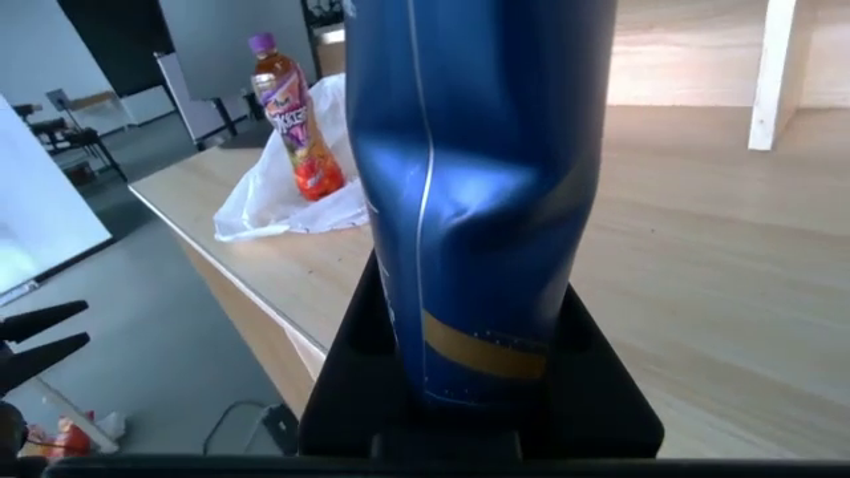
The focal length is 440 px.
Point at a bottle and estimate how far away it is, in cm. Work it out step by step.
Pixel: (279, 80)
Edge pixels: (273, 123), (311, 106)
Apparent size = sqrt((311 - 273)^2 + (123 - 106)^2) = 42 px
Actual size ≈ 5.5 cm
Distance from the camera = focal length * actual size / apparent size = 440 * 5.5 / 42 = 57.6 cm
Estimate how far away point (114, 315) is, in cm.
241.9
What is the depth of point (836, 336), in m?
0.243
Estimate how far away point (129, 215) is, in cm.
386.6
